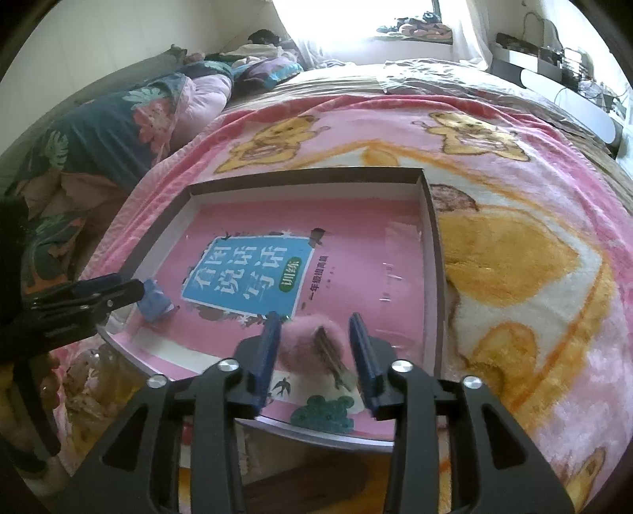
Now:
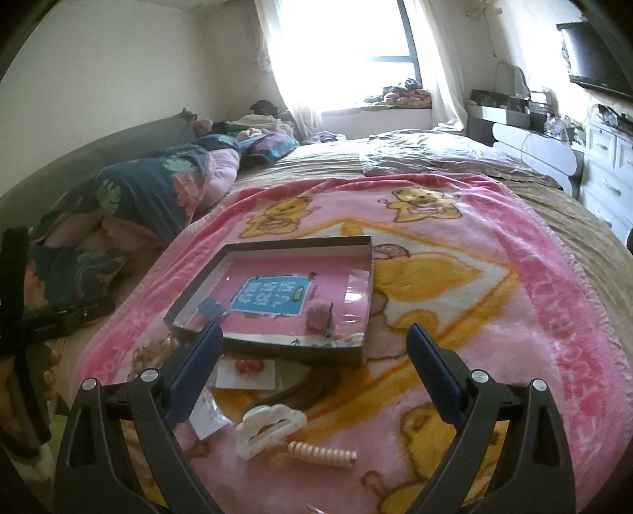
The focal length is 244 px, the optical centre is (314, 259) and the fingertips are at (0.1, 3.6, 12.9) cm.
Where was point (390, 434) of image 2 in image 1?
out of view
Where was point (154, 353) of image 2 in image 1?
[80, 383]
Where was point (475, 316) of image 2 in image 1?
[578, 336]
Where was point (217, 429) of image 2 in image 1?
out of view
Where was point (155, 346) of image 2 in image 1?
[79, 370]
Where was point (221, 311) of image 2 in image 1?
[165, 304]
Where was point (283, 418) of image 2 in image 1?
out of view
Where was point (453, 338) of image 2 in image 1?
[556, 379]
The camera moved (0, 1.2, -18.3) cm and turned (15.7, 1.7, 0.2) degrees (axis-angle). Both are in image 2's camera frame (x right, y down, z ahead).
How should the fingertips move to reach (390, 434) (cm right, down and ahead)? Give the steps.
Match in image 1: out of view, so can't triangulate
Estimated depth ≈ 17.6 cm
Right of the camera ≈ 7.1 cm
Down from the camera ≈ 16.4 cm
From the fingertips = (right, down, depth) - fingertips = (7.1, 16.4, 17.6) - (0.1, 3.6, 12.9) = (7.0, 12.8, 4.7) cm
Between the fingers? no
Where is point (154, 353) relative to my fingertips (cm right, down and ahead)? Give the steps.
Match in image 1: (80, 383)
Lens distortion: too large to triangulate
Estimated depth ≈ 25.9 cm
Right of the camera ≈ -21.6 cm
Down from the camera ≈ 12.7 cm
From the fingertips = (right, down, depth) - fingertips = (-21.6, 12.7, 25.9) - (0.1, 3.6, 12.9) = (-21.7, 9.1, 13.0) cm
Between the fingers? no
